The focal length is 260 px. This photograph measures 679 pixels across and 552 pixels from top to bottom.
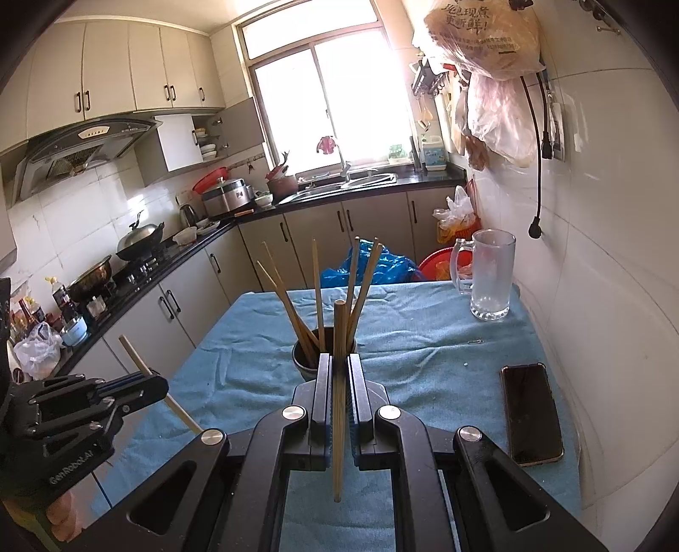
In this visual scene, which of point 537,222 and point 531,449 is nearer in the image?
point 531,449

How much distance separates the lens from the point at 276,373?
43.8cm

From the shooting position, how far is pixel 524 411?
0.817 feet

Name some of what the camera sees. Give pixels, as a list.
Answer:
- plastic bag (483, 34)

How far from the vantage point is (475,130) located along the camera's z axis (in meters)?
0.477

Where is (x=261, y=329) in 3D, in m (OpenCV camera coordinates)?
(-0.162, 0.079, 0.562)

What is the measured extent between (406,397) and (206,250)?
4.473 ft

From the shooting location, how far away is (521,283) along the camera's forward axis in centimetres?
65.5

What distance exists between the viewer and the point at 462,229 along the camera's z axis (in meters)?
1.075

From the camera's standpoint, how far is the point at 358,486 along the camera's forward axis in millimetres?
244

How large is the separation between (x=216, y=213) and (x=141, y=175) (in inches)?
26.92

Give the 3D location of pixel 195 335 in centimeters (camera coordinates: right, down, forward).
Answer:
(-73.6, 22.0, 122.9)

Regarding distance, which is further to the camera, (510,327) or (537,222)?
(537,222)

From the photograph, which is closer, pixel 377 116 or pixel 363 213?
pixel 363 213

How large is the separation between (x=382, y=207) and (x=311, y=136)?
0.984 meters

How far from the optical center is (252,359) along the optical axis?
482 millimetres

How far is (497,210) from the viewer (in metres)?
0.792

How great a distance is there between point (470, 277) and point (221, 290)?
4.315ft
